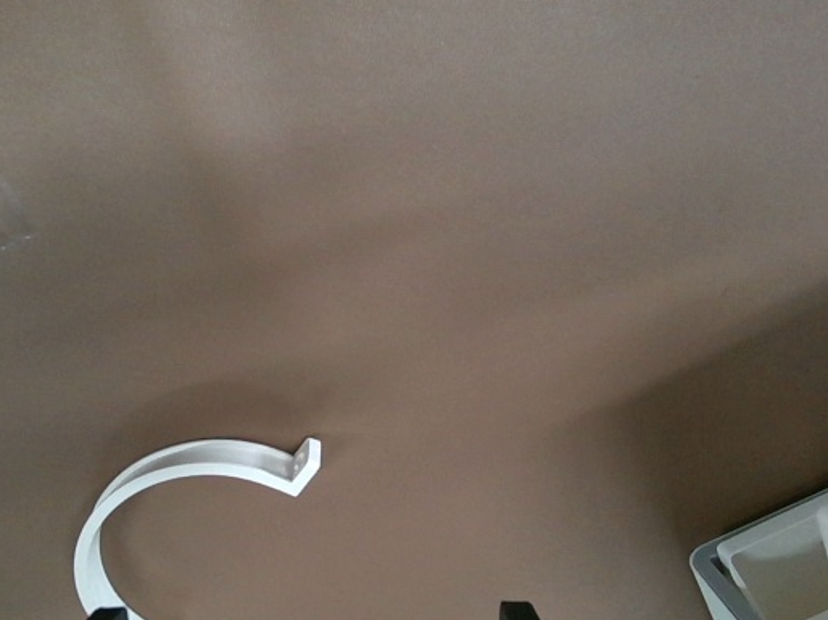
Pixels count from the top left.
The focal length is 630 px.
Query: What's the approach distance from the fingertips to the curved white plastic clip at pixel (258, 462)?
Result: 18.4 centimeters in the pointing direction.
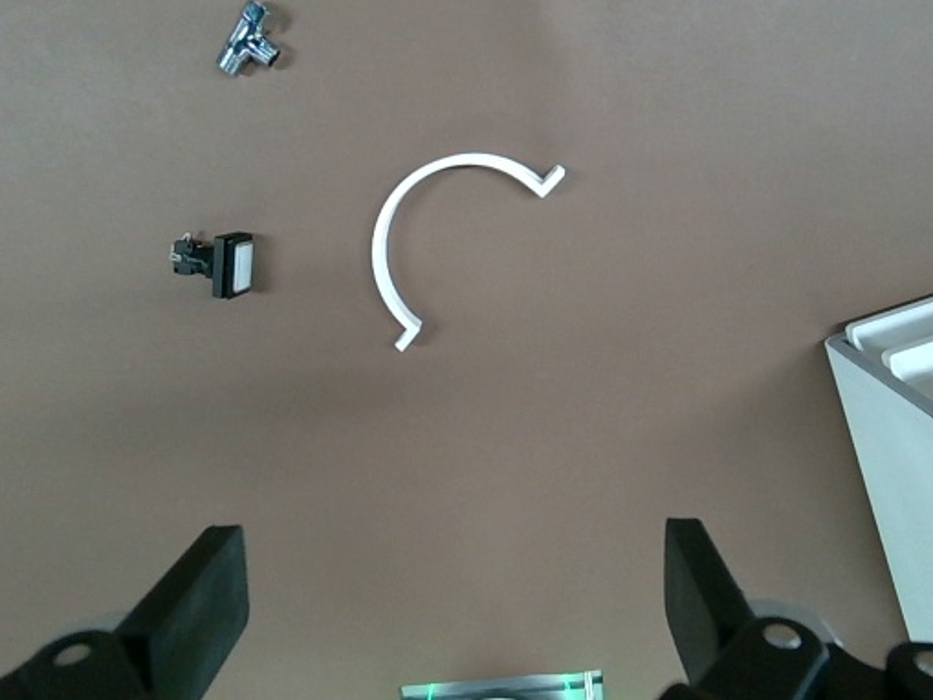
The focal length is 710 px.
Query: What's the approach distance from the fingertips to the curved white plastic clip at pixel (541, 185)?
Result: 41.6 centimeters in the pointing direction.
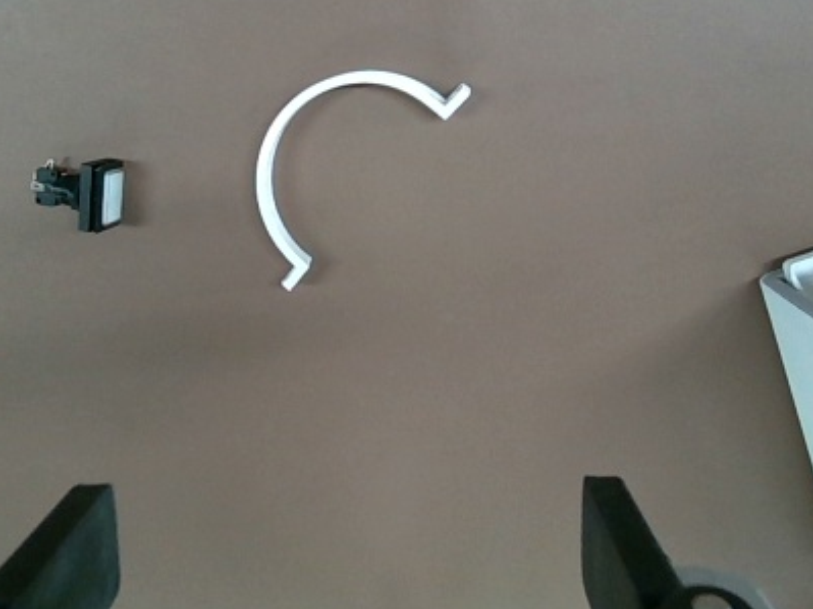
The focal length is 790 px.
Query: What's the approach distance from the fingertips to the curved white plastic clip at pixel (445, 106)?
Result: 41.6 centimeters in the pointing direction.
